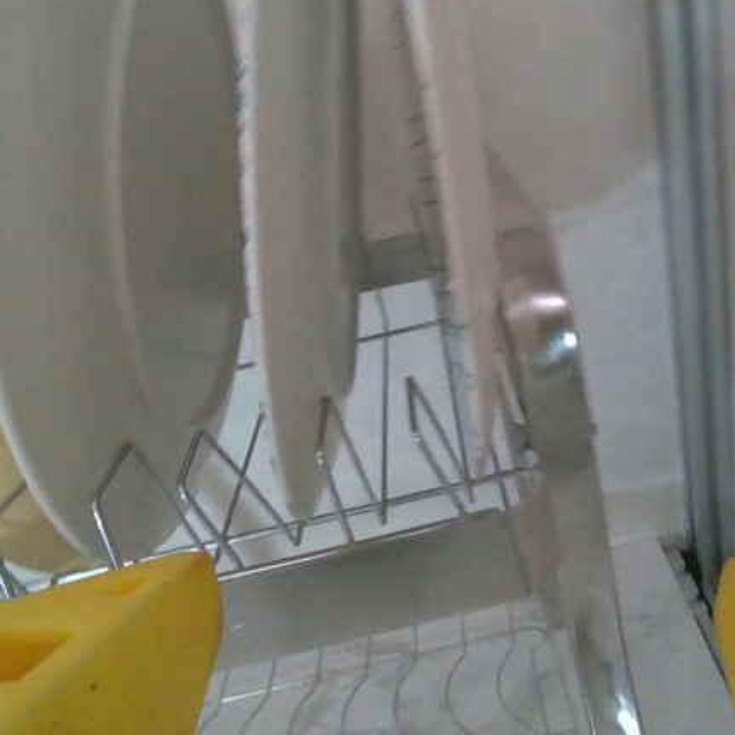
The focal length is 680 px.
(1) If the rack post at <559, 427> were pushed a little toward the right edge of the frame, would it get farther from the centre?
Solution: yes
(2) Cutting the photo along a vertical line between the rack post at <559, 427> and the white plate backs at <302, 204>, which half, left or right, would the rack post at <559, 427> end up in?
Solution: right
